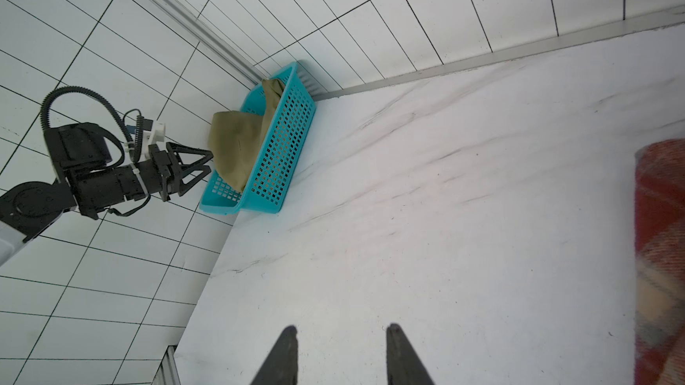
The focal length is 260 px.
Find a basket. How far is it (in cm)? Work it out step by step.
Pixel: (283, 148)
Edge pixels: (237, 212), (296, 71)
Size in pixels = √((296 - 237)² + (212 - 71)²) = 153 px
Physical size ≈ 31.5 cm
Distance = focal length · physical size / size in pixels = 260 · 31.5 / 153 = 53.5 cm
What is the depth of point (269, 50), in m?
0.619
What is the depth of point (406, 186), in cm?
38.8
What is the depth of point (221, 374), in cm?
50.2
